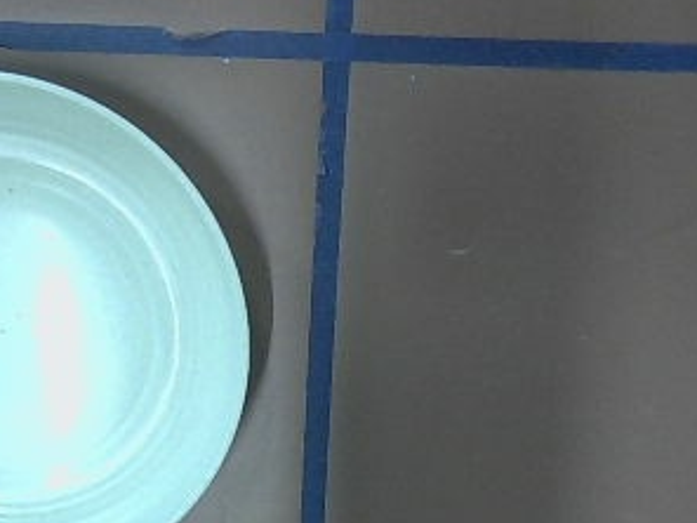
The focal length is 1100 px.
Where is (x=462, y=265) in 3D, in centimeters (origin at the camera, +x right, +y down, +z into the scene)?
(4.3, 0.2, 42.4)

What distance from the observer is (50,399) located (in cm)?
42.1

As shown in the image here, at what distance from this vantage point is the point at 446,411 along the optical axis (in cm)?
43.4

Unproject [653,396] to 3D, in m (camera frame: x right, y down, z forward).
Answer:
(0.118, 0.053, 0.435)

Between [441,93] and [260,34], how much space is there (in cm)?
6.9

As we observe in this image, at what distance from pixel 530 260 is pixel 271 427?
0.391 ft

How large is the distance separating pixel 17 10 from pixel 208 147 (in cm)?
8.4

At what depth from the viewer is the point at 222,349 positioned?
1.343 feet

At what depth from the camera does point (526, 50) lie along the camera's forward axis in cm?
41.3

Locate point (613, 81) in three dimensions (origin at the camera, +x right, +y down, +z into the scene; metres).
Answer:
(0.095, -0.065, 0.415)

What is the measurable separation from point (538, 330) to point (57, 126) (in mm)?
195

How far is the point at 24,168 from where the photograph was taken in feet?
1.327

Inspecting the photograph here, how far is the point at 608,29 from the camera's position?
412 mm

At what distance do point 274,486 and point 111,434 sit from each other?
68 mm

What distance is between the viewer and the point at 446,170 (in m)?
0.418

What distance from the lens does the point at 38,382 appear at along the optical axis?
42.0cm

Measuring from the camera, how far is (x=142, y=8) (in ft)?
1.335

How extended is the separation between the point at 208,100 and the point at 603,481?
0.704ft
